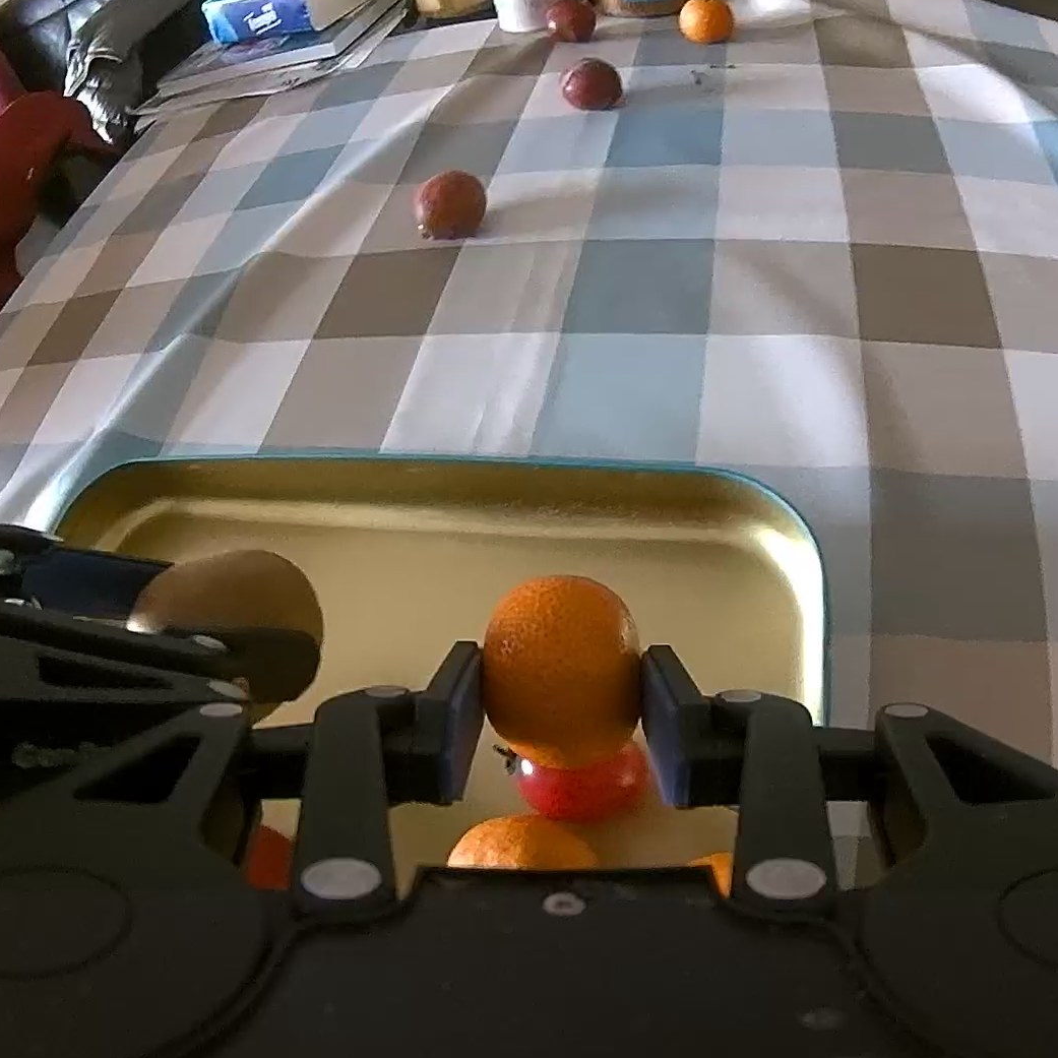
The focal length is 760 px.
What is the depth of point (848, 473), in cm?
25.9
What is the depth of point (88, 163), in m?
0.619
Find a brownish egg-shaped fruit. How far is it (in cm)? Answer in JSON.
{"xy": [449, 206], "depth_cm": 35.7}
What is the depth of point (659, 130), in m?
0.405
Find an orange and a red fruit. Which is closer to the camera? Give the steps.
Orange: pixel (562, 642), depth ≈ 12.4 cm
Red fruit: pixel (590, 794), depth ≈ 17.4 cm
Depths: 12.4 < 17.4
Answer: orange
